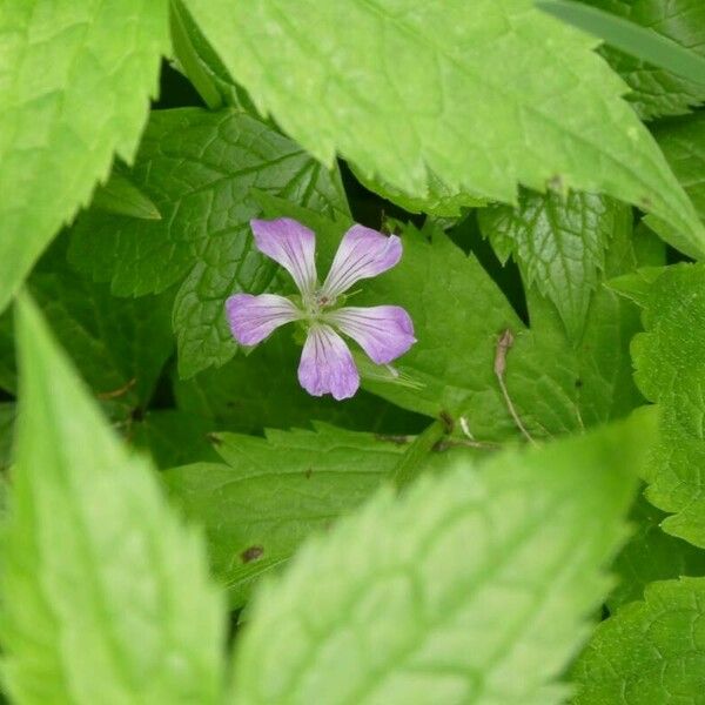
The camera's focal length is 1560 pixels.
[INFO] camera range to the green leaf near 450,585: 164 millimeters.
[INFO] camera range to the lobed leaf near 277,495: 250 millimeters.
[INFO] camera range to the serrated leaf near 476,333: 254 millimeters.
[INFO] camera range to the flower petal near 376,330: 236 millimeters.
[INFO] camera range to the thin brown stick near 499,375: 255 millimeters.
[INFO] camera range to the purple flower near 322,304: 238 millimeters.
